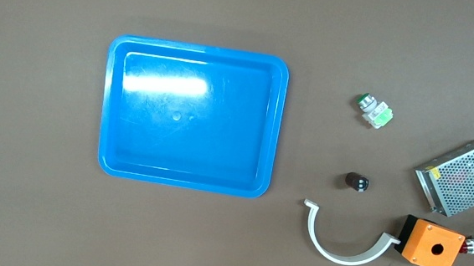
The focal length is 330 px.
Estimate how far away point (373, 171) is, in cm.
62.3
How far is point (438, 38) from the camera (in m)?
0.577
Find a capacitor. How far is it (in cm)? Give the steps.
Location: (358, 182)
Edges: (346, 176), (367, 187)
Span in pixels = √((367 − 346)² + (187 − 176)²) = 24 px
Real span ≈ 4.5 cm
Distance = focal length × real span ÷ span in pixels = 330 × 4.5 ÷ 24 = 61.9 cm
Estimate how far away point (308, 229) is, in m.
0.646
